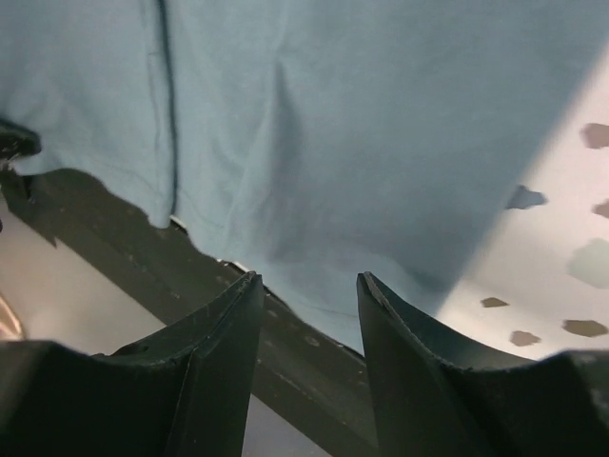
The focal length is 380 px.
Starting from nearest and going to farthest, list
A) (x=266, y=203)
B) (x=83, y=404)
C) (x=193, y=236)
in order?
(x=83, y=404), (x=266, y=203), (x=193, y=236)

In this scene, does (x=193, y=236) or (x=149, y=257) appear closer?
(x=193, y=236)

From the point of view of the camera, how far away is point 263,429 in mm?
312

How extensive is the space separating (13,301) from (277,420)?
445 millimetres

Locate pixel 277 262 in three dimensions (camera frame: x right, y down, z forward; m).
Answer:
(-0.018, 0.014, 0.191)

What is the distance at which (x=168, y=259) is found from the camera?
0.842 feet

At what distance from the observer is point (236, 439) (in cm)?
10.3

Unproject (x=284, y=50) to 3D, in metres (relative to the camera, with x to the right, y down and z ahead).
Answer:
(-0.011, -0.071, 0.145)

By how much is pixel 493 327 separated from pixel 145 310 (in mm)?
265

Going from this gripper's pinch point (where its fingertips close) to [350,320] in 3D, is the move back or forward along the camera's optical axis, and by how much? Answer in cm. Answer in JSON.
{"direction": "forward", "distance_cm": 4.0}

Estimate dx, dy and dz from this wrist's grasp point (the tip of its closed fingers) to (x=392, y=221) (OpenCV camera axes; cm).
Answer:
(3.6, -2.3, 1.0)

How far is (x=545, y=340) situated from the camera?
0.495 feet

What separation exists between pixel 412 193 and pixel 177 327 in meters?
0.101

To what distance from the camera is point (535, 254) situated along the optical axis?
0.447 feet

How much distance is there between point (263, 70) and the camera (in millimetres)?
154

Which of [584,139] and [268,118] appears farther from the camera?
[268,118]

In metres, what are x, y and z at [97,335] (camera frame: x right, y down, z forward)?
(-0.233, 0.110, 0.402)

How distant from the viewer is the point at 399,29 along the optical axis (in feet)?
0.399

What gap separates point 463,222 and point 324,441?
20.4cm

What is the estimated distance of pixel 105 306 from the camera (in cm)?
35.0

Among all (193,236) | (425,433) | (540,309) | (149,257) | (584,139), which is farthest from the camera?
(149,257)

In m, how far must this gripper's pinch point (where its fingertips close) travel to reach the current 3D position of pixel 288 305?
0.059

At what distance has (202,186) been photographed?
207mm

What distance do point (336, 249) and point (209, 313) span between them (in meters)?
0.090

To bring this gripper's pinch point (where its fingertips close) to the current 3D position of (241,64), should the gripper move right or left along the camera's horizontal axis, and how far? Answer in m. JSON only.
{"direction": "left", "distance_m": 0.029}

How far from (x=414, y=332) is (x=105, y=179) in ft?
0.760

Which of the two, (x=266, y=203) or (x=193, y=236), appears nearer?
(x=266, y=203)
